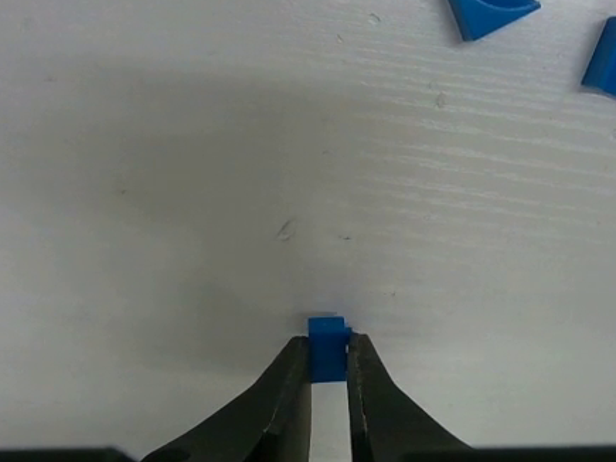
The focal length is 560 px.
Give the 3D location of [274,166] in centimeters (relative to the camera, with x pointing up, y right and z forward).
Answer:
(1.6, -0.8, 14.0)

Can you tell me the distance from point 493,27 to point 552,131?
3.1cm

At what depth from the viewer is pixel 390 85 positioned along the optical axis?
0.133 metres

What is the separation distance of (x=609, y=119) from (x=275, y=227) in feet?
0.284

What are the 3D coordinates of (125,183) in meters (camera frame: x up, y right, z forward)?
(0.011, -0.045, 0.143)

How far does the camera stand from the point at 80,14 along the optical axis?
5.16 inches

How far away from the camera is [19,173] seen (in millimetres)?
143

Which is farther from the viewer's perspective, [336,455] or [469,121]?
[336,455]

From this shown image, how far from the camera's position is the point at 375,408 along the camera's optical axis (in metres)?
0.090

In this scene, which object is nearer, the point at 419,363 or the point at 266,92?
the point at 266,92

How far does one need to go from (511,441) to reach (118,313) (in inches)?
4.82

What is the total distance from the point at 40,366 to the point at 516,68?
0.149 meters

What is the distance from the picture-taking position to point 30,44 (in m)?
0.133

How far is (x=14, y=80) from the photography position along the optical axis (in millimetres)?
136

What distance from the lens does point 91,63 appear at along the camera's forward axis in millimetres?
134

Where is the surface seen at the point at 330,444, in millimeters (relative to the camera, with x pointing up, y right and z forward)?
(-65, 7, 167)

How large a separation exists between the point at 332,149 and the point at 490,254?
0.164ft

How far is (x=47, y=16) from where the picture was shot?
0.131 meters

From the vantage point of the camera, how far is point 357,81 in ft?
0.436

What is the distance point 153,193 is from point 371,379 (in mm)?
73

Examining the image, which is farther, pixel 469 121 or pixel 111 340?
pixel 111 340
